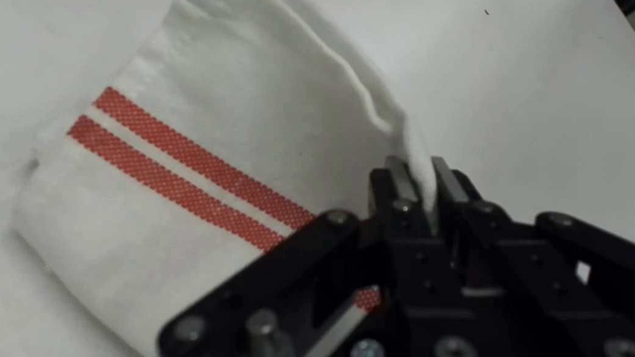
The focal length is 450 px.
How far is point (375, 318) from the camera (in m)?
0.092
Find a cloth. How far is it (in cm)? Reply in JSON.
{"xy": [235, 134], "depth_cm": 19.4}
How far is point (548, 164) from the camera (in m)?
0.298
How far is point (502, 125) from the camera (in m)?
0.301
